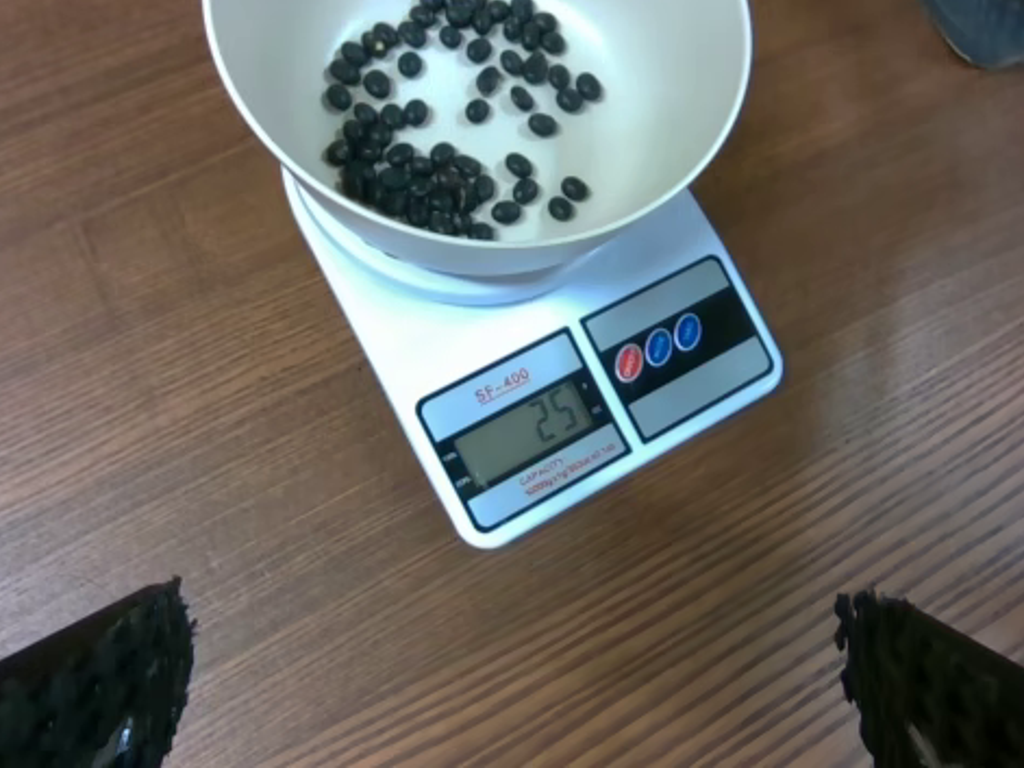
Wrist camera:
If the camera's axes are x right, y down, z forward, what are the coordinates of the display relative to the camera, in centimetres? (0.0, 1.9, 27.1)
